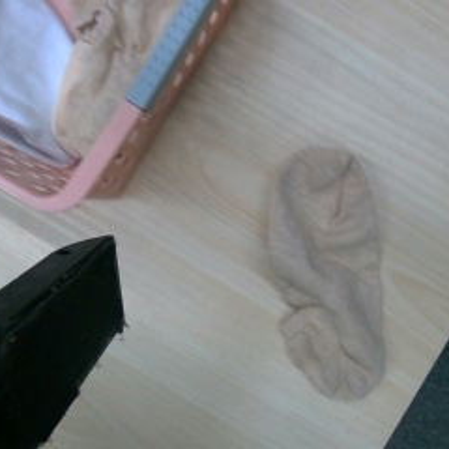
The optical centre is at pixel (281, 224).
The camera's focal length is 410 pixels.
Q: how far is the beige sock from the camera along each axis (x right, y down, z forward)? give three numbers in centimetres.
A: (3.0, 3.0, 27.7)
